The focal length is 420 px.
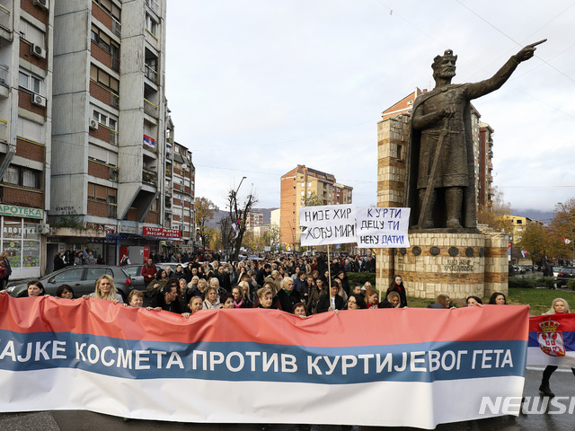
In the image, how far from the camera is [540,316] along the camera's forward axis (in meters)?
5.65

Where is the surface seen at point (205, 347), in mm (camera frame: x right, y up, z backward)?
(-948, -1521, -4866)

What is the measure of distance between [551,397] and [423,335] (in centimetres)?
261

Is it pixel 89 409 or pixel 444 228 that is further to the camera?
pixel 444 228

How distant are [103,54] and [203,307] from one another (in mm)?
30230

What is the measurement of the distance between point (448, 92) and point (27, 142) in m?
22.2

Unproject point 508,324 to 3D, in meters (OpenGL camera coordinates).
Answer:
(2.58, -1.28, -4.91)

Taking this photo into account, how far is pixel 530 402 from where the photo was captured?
555 centimetres

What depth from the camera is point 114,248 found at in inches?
1292

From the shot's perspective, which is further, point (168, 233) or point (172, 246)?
point (172, 246)

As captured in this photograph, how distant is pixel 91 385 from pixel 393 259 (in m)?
12.6

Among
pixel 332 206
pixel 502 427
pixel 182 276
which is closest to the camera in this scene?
pixel 502 427

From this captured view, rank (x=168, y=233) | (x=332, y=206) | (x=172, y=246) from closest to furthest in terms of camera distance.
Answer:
(x=332, y=206)
(x=168, y=233)
(x=172, y=246)

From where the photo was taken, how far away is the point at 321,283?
9854 millimetres

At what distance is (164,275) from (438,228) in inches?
366

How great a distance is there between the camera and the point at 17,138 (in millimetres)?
23067

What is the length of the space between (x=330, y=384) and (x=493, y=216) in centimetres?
5984

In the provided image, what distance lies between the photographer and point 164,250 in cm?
5338

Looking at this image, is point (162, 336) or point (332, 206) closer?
point (162, 336)

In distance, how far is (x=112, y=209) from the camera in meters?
32.1

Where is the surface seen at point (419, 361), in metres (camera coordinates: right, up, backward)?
(1.42, -1.58, -4.54)

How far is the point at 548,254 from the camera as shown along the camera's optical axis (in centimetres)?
6965

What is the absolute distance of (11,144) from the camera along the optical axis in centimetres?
2103
